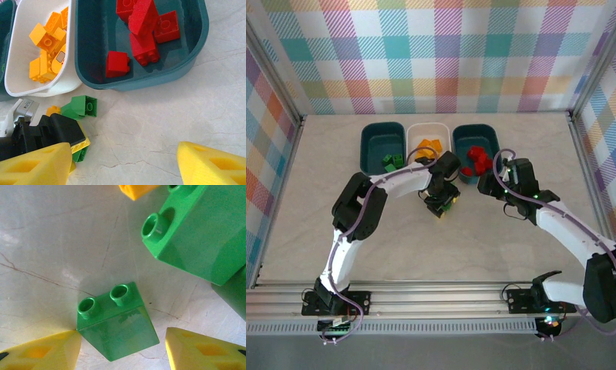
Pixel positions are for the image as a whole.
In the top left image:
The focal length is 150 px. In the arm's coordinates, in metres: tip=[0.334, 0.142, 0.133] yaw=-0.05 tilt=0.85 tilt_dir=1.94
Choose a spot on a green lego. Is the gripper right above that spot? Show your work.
Green lego: at (80, 107)
Where the gripper would land: (162, 143)
Gap right in the image ≈ -0.114 m
Gap up in the image ≈ 0.052 m
Image right, in the arm's axes = (cos(yaw), sin(yaw)) = (cos(-0.05), sin(-0.05)) = (0.999, -0.050)
Image up, in the arm's axes = (-sin(yaw), cos(yaw)) = (0.050, 0.999)
Move = gap right × image right + gap up × image up = -0.114 × (0.999, -0.050) + 0.052 × (0.050, 0.999) = (-0.111, 0.058) m
Target = tip + move = (0.334, 0.142) + (-0.111, 0.058) = (0.223, 0.200) m
Length of the move = √((-0.111)² + 0.058²) = 0.125 m
Lined up (within 0.02 m)? 0.125 ≥ 0.02, so no
